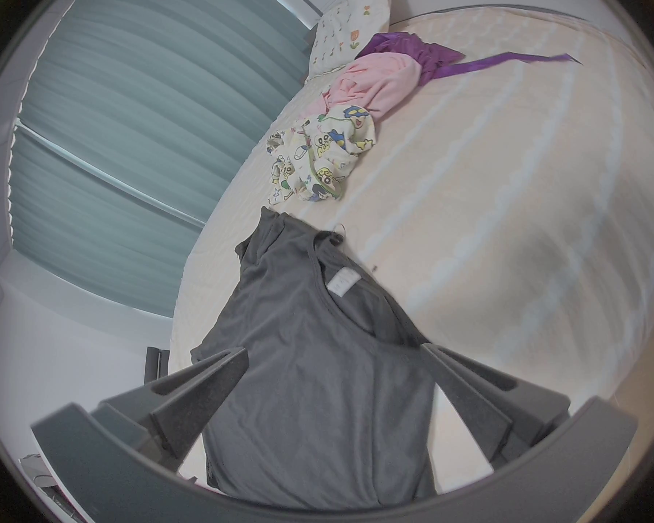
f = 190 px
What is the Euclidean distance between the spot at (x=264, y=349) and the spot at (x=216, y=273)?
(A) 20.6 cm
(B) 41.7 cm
B
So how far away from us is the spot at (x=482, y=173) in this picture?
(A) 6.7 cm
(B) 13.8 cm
B
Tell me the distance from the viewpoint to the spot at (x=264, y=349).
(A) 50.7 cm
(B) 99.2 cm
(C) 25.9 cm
C
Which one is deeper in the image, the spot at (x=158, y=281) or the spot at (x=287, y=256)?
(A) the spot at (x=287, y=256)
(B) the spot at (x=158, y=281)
B
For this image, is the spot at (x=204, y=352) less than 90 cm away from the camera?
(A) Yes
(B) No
A
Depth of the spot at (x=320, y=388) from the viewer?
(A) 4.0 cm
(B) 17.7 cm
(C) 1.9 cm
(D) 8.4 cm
B
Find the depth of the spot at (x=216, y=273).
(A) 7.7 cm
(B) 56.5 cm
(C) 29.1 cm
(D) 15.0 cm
B
